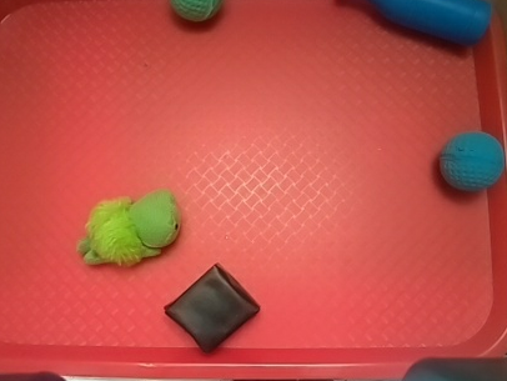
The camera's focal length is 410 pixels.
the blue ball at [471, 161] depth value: 26.1 cm
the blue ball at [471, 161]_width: 4.1 cm
